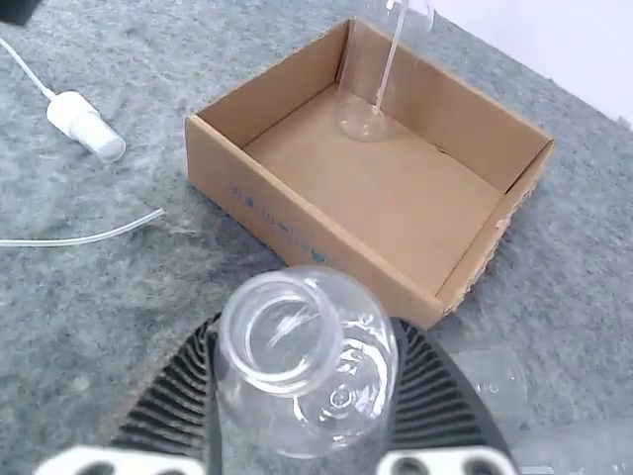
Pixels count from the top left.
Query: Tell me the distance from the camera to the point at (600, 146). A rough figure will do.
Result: 389 mm.
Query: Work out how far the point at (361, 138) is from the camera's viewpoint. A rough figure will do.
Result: 337 mm.
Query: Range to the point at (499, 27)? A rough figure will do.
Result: 448 mm.
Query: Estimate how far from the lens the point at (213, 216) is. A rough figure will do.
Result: 279 mm.
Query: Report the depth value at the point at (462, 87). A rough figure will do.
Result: 314 mm.
